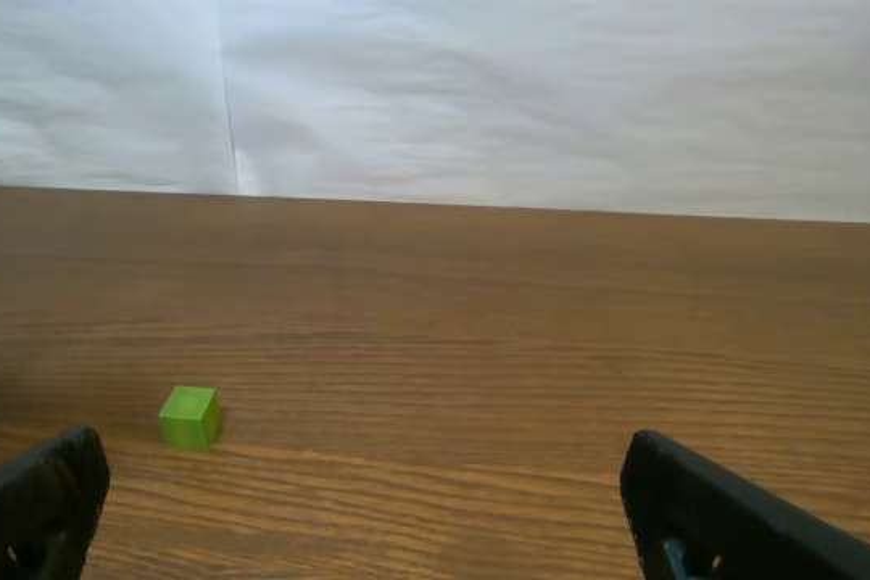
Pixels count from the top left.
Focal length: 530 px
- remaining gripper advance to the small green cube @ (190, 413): 14 centimetres
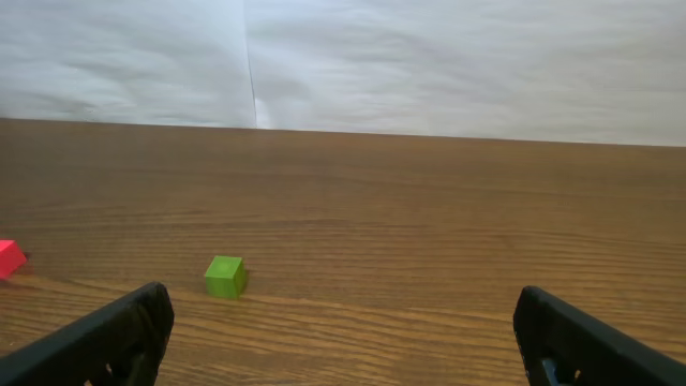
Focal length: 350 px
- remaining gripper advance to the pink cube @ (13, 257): 16 centimetres
